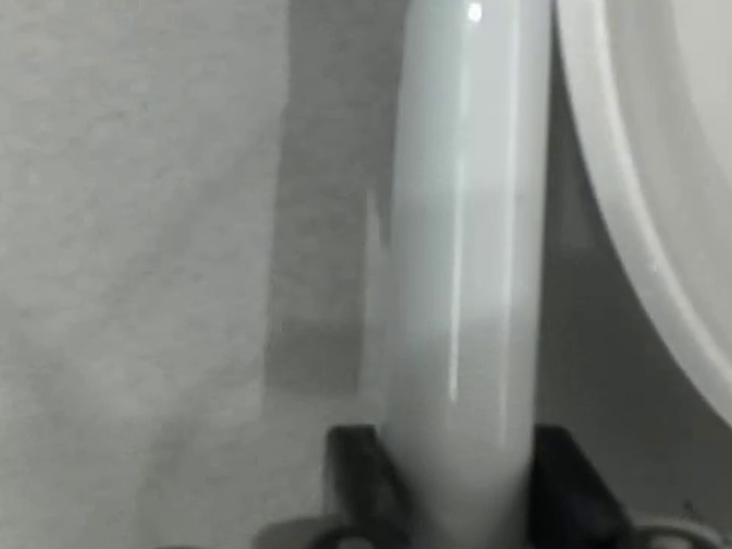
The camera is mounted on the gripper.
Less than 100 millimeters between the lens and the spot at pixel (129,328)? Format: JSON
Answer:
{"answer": false}
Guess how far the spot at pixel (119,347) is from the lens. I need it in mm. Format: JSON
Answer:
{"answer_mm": 236}
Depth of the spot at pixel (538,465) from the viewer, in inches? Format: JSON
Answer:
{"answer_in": 6.2}
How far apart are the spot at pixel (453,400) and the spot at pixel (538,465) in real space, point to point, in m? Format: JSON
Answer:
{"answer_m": 0.015}
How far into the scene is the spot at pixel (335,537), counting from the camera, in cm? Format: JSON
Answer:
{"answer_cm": 12.8}
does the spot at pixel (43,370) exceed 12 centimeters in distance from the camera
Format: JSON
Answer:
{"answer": true}
